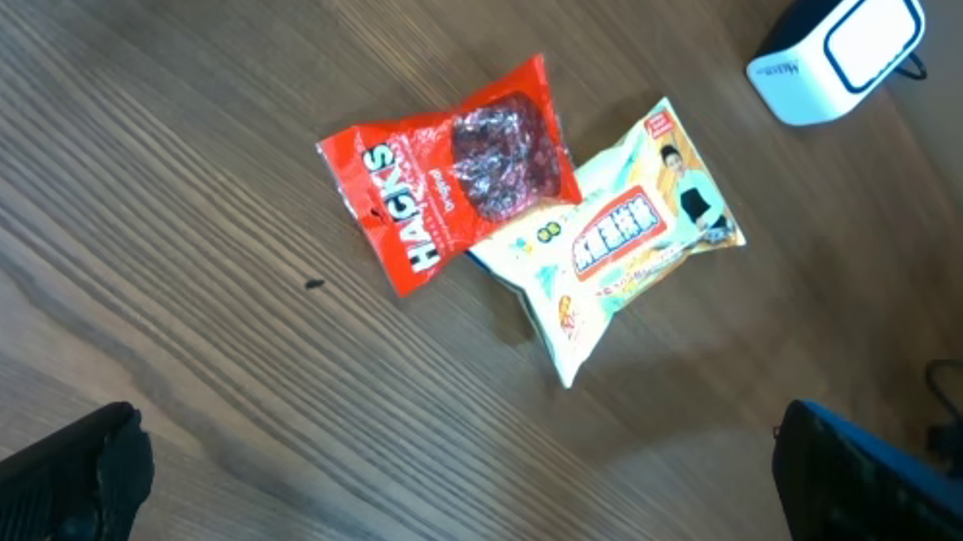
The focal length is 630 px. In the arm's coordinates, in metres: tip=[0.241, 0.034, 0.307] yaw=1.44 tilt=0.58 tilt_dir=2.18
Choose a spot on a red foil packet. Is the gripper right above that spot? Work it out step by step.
Red foil packet: pixel (443, 172)
Spot straight below the gripper: (232, 229)
Gap right in the image ≈ 0.127 m
Gap up in the image ≈ 0.036 m
Image right, in the arm's axes = (cos(yaw), sin(yaw)) = (cos(1.44), sin(1.44)) = (0.130, 0.991)
Image up, in the arm's axes = (-sin(yaw), cos(yaw)) = (-0.991, 0.130)
Move = gap right * image right + gap up * image up = 0.127 * (0.130, 0.991) + 0.036 * (-0.991, 0.130) = (-0.019, 0.131) m
New position = tip + move = (0.241, 0.034) + (-0.019, 0.131) = (0.222, 0.165) m
Length of the move = sqrt((-0.019)^2 + 0.131^2) = 0.132 m
Lined up (within 0.02 m)? 0.132 >= 0.02, so no
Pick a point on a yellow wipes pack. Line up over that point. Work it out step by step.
Yellow wipes pack: pixel (581, 254)
Spot straight below the gripper: (232, 229)
Gap right in the image ≈ 0.243 m
Gap up in the image ≈ -0.024 m
Image right, in the arm's axes = (cos(yaw), sin(yaw)) = (cos(1.44), sin(1.44)) = (0.130, 0.991)
Image up, in the arm's axes = (-sin(yaw), cos(yaw)) = (-0.991, 0.130)
Move = gap right * image right + gap up * image up = 0.243 * (0.130, 0.991) + (-0.024) * (-0.991, 0.130) = (0.055, 0.238) m
New position = tip + move = (0.241, 0.034) + (0.055, 0.238) = (0.296, 0.272) m
Length of the move = sqrt(0.055^2 + 0.238^2) = 0.244 m
Lined up before the move (within 0.02 m)? 0.244 >= 0.02, so no
